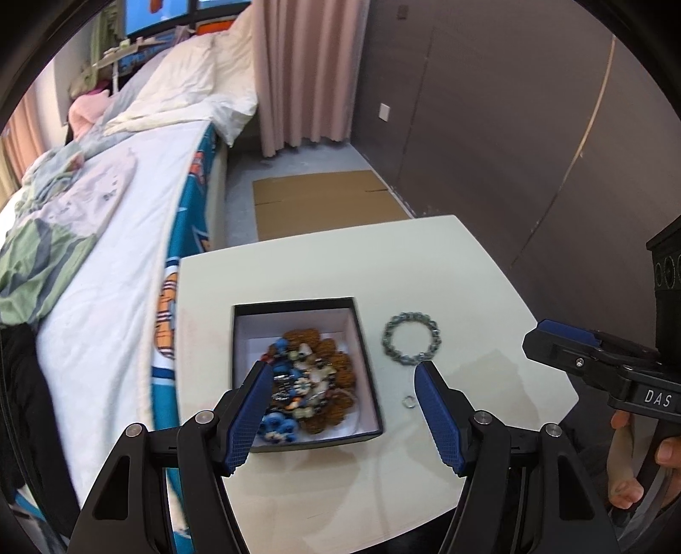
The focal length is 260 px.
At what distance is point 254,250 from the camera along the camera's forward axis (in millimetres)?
326

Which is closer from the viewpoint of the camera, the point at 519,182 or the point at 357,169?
the point at 519,182

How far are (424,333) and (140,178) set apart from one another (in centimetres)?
67.9

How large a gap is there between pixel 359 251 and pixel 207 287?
199 millimetres

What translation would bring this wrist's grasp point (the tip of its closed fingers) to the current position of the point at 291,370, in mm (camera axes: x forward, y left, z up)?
(77, 41, -26)

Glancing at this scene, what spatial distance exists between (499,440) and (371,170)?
5.123ft

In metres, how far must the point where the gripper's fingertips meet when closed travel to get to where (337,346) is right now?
0.116

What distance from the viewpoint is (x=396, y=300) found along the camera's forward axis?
0.988 ft

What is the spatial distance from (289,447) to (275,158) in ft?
5.296

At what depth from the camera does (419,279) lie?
323mm

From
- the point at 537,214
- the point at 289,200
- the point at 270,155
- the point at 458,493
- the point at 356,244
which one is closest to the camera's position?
the point at 458,493

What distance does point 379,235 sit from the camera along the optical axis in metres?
0.365

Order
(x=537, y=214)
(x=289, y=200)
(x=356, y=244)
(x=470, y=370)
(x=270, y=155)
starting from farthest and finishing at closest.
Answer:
(x=270, y=155) > (x=289, y=200) > (x=537, y=214) > (x=356, y=244) > (x=470, y=370)

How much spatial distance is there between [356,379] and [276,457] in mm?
100

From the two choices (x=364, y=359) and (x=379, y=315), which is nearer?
(x=364, y=359)

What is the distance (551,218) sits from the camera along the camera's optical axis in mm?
508

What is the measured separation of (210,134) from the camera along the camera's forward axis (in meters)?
0.685

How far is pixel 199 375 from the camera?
0.721 ft

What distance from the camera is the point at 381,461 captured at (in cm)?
19.3

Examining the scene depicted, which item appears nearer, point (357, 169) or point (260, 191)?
point (260, 191)

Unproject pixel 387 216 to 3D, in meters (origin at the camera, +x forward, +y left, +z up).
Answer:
(1.142, -0.205, 0.363)

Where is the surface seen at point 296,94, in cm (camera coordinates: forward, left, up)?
(114.8, 26.3, 114.2)

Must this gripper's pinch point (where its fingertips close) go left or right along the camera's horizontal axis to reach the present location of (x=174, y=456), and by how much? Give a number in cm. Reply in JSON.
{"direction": "left", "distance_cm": 5.3}

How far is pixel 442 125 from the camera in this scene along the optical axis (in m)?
0.795

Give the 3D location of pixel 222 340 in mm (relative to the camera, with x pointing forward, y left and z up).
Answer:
(247, 123, -45)

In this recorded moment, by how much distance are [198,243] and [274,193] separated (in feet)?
2.787

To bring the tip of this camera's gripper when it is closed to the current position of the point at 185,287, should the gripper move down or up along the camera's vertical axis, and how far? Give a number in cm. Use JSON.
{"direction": "up", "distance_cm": 4.6}
